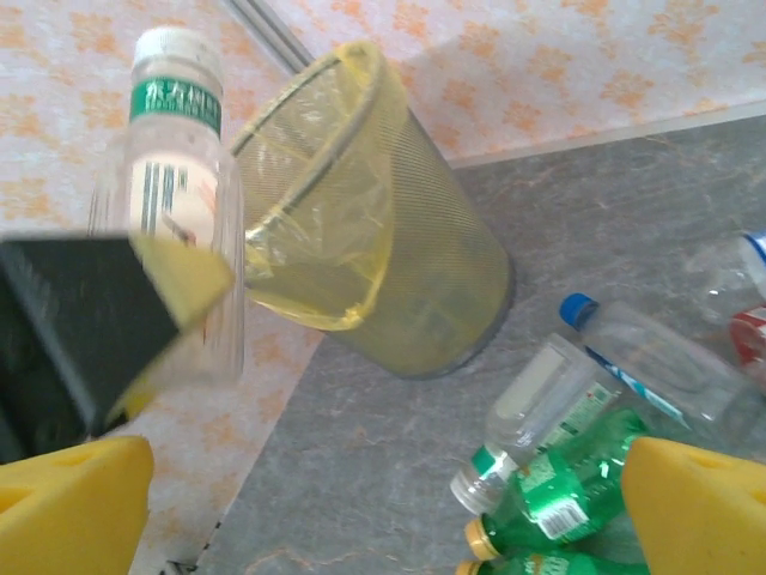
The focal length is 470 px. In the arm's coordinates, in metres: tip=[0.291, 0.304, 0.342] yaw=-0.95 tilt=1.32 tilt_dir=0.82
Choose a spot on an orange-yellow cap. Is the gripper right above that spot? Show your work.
Orange-yellow cap: pixel (476, 538)
Going straight down, the gripper lands: below the picture
Gap right in the picture ≈ -0.132 m
Gap up in the picture ≈ 0.077 m
Picture right, in the arm's axes = (cos(yaw), sin(yaw)) = (cos(-0.95), sin(-0.95)) = (0.582, -0.813)
Picture up, in the arm's axes = (-sin(yaw), cos(yaw)) = (0.813, 0.582)
Move = gap right * picture right + gap up * picture up = -0.132 * (0.582, -0.813) + 0.077 * (0.813, 0.582) = (-0.014, 0.152) m
Goal = tip + move = (0.291, 0.304) + (-0.014, 0.152) = (0.277, 0.456) m
Distance to move = sqrt((-0.014)^2 + 0.152^2) = 0.153 m
Lined up (within 0.02 m)? 0.153 >= 0.02, so no
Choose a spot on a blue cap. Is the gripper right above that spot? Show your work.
Blue cap: pixel (576, 310)
Going straight down, the gripper lands: below the picture
Gap right in the picture ≈ -0.003 m
Gap up in the picture ≈ 0.240 m
Picture right, in the arm's axes = (cos(yaw), sin(yaw)) = (cos(-0.95), sin(-0.95)) = (0.582, -0.813)
Picture up, in the arm's axes = (-sin(yaw), cos(yaw)) = (0.813, 0.582)
Move = gap right * picture right + gap up * picture up = -0.003 * (0.582, -0.813) + 0.240 * (0.813, 0.582) = (0.193, 0.142) m
Goal = tip + move = (0.291, 0.304) + (0.193, 0.142) = (0.484, 0.446) m
Distance to move = sqrt(0.193^2 + 0.142^2) = 0.240 m
Lined up (within 0.02 m)? 0.240 >= 0.02, so no
